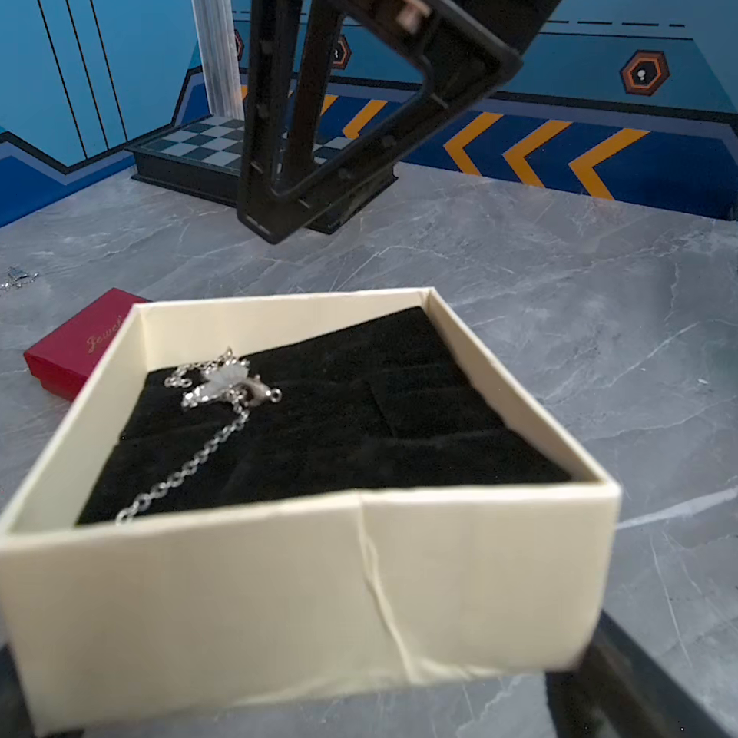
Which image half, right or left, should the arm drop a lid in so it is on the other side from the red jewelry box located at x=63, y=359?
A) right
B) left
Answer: A
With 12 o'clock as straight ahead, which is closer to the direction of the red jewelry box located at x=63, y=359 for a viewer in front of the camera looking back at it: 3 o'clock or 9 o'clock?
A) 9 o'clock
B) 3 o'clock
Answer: B
